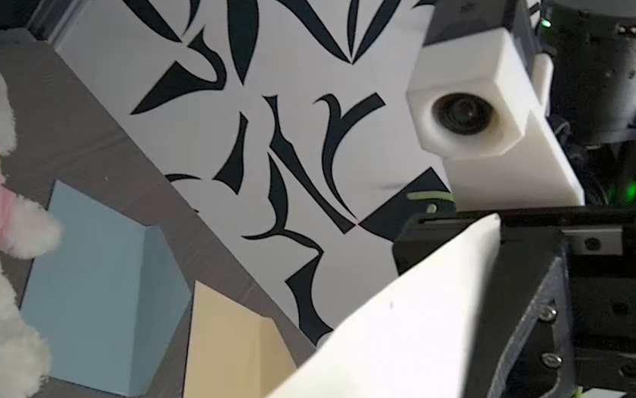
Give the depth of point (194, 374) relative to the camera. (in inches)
22.3
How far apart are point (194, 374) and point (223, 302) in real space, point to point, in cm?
12.4
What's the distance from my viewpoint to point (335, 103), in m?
0.710
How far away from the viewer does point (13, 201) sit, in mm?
452
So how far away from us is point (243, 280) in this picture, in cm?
73.6
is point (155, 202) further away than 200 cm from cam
No.
